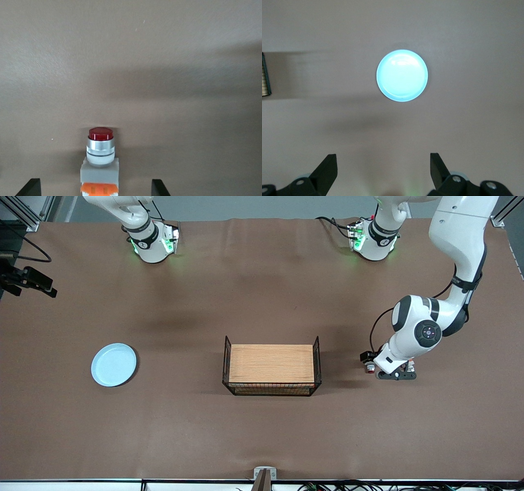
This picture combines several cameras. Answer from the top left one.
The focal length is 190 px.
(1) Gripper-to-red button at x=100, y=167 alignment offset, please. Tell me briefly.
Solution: Shift it 0.003 m right and 0.013 m up.
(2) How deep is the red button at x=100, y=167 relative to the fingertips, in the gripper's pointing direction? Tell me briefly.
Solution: The red button at x=100, y=167: 0.020 m.
